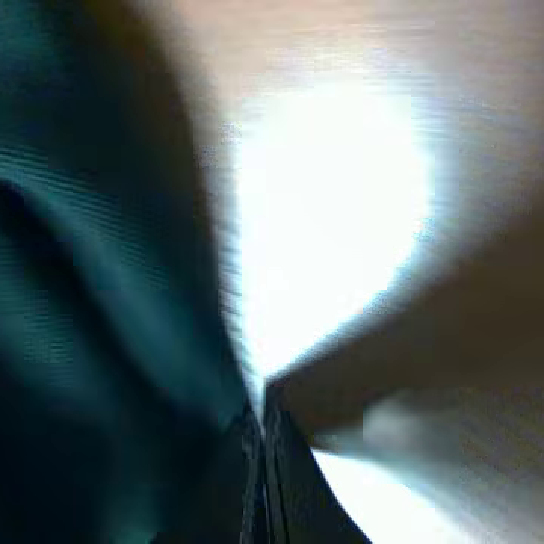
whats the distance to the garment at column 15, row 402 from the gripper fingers Something like 6cm.
